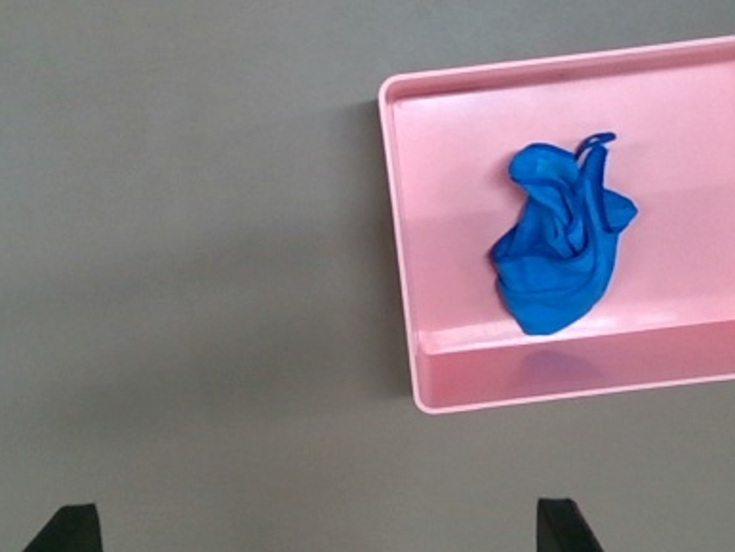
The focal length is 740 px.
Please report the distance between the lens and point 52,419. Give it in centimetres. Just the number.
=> 64.5
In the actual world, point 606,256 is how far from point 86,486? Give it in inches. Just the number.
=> 19.2
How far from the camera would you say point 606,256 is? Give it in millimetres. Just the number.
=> 575
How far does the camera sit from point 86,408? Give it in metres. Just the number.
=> 0.643
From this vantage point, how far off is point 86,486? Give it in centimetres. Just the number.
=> 65.9
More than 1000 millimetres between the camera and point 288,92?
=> nope
